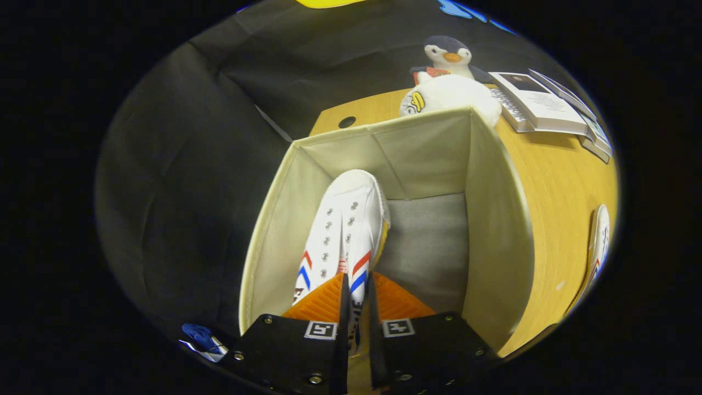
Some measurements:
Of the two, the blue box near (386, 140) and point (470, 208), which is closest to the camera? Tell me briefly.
The camera can't see the blue box from here.
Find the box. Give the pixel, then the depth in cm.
(493, 219), 11.2 cm
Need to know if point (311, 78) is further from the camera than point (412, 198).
Yes.
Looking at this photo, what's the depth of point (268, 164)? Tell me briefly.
Point (268, 164) sits about 72.6 cm away.
